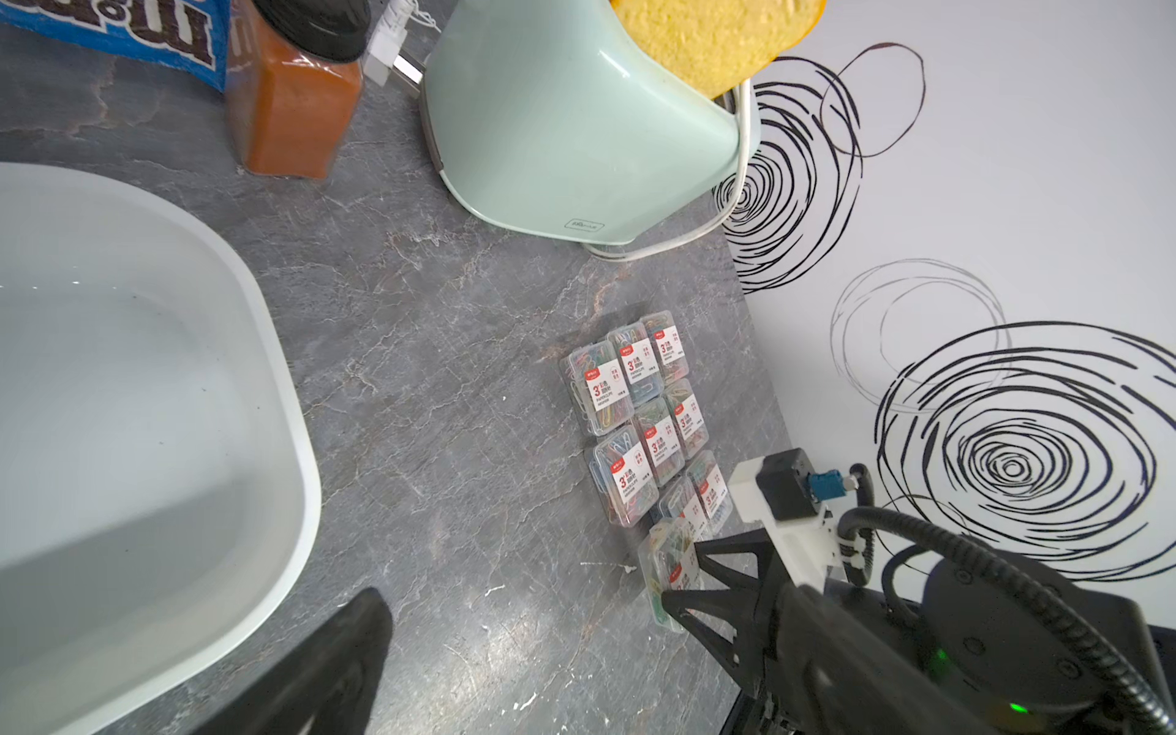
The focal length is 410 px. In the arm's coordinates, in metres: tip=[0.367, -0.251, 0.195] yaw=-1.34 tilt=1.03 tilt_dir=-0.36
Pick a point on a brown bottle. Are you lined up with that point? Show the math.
Brown bottle: at (296, 41)
Where the gripper would land if lowered vertically: (353, 556)
Gap right in the picture ≈ -0.077 m
Gap up in the picture ≈ 0.192 m
Picture right, in the arm's axes = (cos(yaw), sin(yaw)) = (cos(-1.34), sin(-1.34)) = (0.229, -0.973)
Picture up, in the arm's axes = (-sin(yaw), cos(yaw)) = (0.973, 0.229)
Move = gap right * picture right + gap up * picture up = -0.077 * (0.229, -0.973) + 0.192 * (0.973, 0.229) = (0.169, 0.119) m
Goal = tip + move = (0.367, -0.251) + (0.169, 0.119) = (0.536, -0.132) m
Length of the move = sqrt(0.169^2 + 0.119^2) = 0.207 m
Lined up (within 0.02 m)? 0.207 >= 0.02, so no
